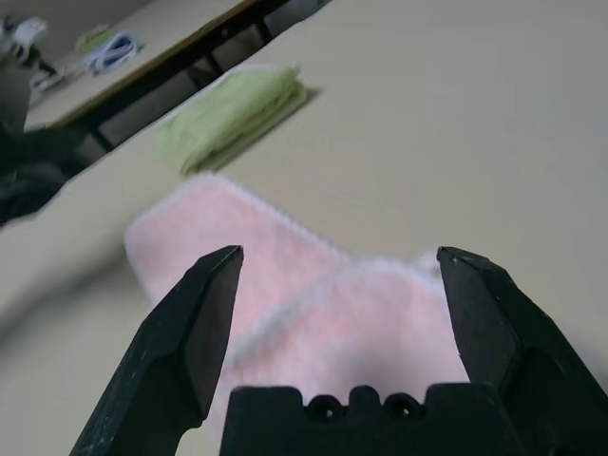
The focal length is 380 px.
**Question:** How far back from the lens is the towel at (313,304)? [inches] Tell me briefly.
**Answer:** Close to 8.6 in.

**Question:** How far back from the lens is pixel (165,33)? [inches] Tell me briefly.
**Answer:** Close to 41.4 in.

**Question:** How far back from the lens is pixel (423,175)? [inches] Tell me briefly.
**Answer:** Close to 10.8 in.

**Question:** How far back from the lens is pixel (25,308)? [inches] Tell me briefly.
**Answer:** Close to 14.6 in.

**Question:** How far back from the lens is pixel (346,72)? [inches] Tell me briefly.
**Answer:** Close to 17.7 in.

